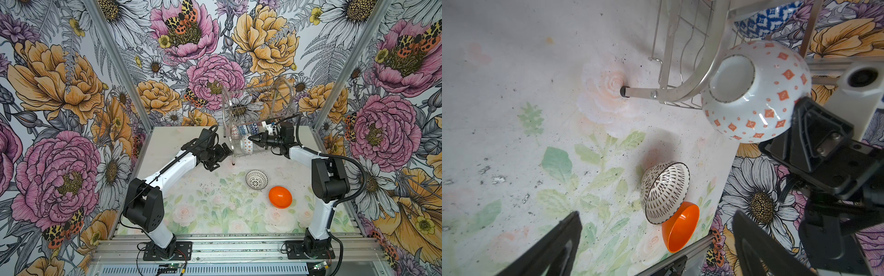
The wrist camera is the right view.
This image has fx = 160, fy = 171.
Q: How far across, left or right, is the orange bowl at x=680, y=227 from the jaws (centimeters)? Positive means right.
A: +6.3
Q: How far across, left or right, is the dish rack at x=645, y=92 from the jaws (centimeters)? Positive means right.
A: -1.2
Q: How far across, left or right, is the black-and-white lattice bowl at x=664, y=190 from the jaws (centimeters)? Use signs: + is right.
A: +1.9
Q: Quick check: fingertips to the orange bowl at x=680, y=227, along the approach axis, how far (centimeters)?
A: 18.9
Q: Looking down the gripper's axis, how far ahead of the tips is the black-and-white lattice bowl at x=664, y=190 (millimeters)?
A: 185
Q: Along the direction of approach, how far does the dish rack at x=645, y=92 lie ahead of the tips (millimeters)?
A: 125
